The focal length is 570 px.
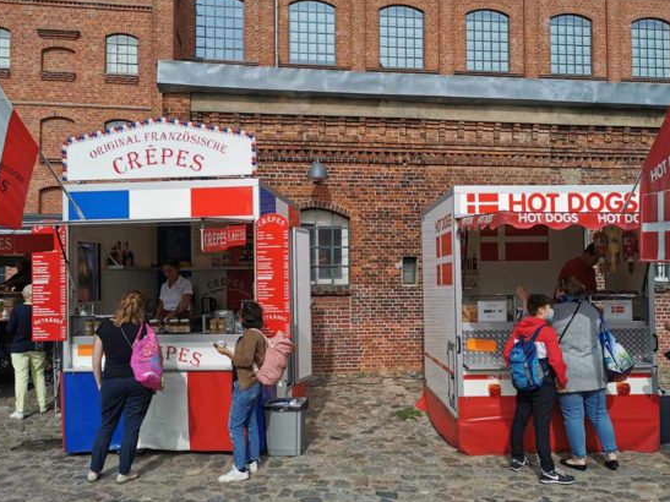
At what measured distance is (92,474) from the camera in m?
5.45

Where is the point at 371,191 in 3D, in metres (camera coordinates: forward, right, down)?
(11.82, 0.77, -1.24)

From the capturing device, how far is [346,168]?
38.8ft

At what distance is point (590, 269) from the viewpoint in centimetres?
695

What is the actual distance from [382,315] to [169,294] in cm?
487

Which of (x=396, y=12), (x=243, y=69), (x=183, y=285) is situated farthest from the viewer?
(x=396, y=12)

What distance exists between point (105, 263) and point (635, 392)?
275 inches

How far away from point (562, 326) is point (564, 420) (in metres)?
1.02

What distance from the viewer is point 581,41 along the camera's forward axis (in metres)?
15.1

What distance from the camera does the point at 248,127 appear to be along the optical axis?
38.5 ft

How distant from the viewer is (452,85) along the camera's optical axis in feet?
39.6

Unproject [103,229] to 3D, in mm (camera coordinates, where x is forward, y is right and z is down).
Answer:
(7858, -3154, -290)

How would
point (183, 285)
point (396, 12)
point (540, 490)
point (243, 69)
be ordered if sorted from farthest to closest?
point (396, 12) → point (243, 69) → point (183, 285) → point (540, 490)

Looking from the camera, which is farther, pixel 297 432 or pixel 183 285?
pixel 183 285

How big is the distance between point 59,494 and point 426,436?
13.1 ft

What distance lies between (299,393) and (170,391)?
196cm

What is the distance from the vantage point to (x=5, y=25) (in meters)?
17.3

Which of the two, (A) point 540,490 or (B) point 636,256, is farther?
(B) point 636,256

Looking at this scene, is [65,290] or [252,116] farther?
[252,116]

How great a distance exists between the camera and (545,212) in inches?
222

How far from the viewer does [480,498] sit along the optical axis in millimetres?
4883

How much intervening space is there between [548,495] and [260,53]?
41.3ft

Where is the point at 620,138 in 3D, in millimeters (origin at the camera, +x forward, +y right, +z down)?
(12431, 6364, -2498)
